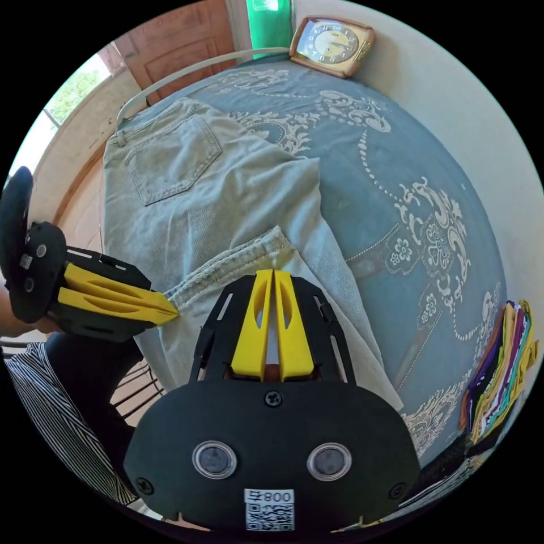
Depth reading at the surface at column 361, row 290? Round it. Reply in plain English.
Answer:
The image puts the surface at column 361, row 290 at a depth of 23 cm.
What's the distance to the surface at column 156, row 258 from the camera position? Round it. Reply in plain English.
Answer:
The distance from the camera to the surface at column 156, row 258 is 21 cm.
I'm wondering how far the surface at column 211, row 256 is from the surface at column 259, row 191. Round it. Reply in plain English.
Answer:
The direct distance between the surface at column 259, row 191 and the surface at column 211, row 256 works out to 12 cm.
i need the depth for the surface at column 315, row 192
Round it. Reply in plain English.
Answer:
Relative to the camera, the surface at column 315, row 192 sits at a depth of 22 cm.
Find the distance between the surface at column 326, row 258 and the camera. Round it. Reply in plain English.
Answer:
The distance from the camera to the surface at column 326, row 258 is 20 cm.
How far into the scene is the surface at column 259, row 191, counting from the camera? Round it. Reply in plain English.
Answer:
Measured from the camera, the surface at column 259, row 191 is 22 cm away.
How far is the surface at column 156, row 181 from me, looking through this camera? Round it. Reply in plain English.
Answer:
The surface at column 156, row 181 sits 23 cm from the camera.
